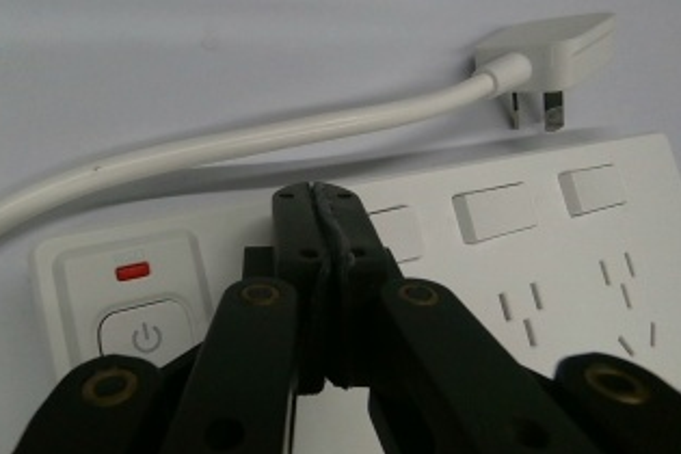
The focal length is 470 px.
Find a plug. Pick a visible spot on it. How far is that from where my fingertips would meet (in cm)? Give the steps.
Where the fingertips would meet: at (319, 251), depth ≈ 11.4 cm
Plug: at (563, 42), depth ≈ 14.4 cm
Forward = object depth − fingertip depth = 14.4 − 11.4 = 3.0 cm
Right of the fingertips ≈ 7.8 cm
Down from the fingertips ≈ -6.3 cm
Total distance = √(forward² + right² + down²) = √(3.0² + 7.8² + (-6.3)²) = 10.5 cm
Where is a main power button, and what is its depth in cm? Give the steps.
Pixel: (145, 331)
Opposite edges: (100, 346), (188, 327)
Apparent size = √((188 − 100)² + (346 − 327)²) = 90 px
Actual size ≈ 1.8 cm
Depth = focal length × actual size / apparent size = 470 × 1.8 / 90 = 9.4 cm
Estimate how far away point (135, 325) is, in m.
0.09
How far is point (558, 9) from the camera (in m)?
0.20
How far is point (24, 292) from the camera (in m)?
0.11
